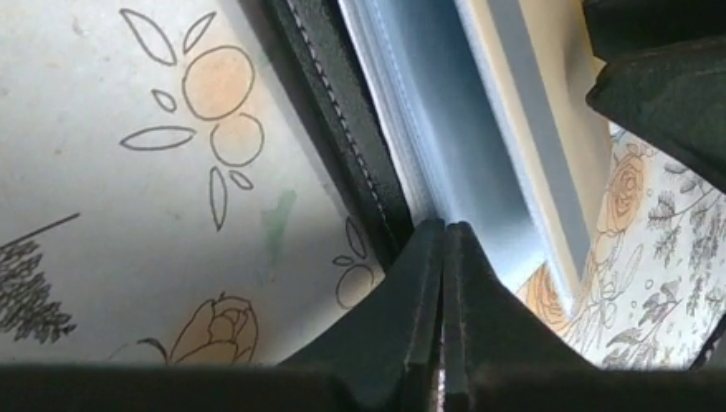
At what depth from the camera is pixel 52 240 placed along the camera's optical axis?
10.0cm

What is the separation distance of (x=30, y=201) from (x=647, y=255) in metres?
0.208

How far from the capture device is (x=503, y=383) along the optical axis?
0.126 feet

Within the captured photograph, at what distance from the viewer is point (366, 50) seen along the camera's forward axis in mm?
118

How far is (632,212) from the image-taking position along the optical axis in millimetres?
230

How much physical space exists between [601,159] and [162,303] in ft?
0.380

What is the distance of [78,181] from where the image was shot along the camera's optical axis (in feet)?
0.329

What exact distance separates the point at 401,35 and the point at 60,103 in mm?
54

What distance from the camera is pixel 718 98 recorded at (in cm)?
14.3

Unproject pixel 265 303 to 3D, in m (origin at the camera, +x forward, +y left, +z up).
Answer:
(0.128, 0.016, -0.017)

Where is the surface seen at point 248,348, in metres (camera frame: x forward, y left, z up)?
(0.127, 0.019, -0.024)

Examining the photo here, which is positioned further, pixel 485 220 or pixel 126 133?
pixel 485 220

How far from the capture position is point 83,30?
96 millimetres

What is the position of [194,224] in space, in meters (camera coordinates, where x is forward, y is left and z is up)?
(0.114, 0.026, -0.003)

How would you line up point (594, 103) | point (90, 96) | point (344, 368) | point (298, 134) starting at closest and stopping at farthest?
point (344, 368)
point (90, 96)
point (298, 134)
point (594, 103)

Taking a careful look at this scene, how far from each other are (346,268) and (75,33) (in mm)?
66

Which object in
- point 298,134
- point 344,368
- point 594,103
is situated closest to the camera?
point 344,368

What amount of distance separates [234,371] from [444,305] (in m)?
0.067

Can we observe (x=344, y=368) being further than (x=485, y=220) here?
No

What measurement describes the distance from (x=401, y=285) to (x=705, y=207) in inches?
8.81

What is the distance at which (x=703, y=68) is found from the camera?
138 millimetres

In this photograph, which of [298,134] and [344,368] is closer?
[344,368]

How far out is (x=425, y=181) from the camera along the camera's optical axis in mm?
136
